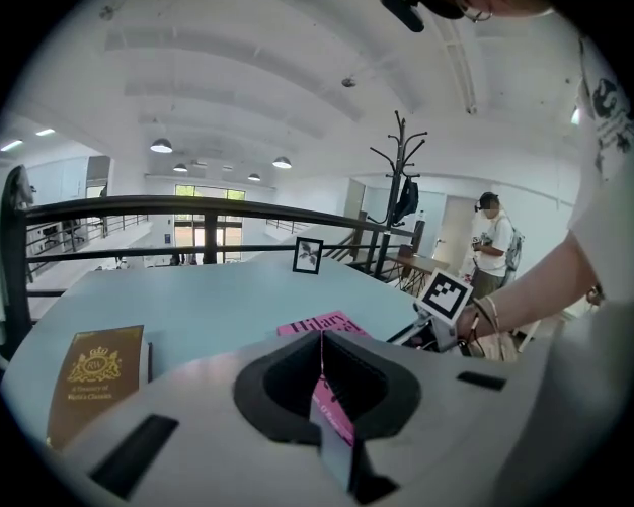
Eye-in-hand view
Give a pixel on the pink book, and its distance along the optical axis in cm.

(320,323), 31 cm

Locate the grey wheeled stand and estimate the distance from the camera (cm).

No grey wheeled stand visible

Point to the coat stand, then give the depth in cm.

(395,186), 82 cm

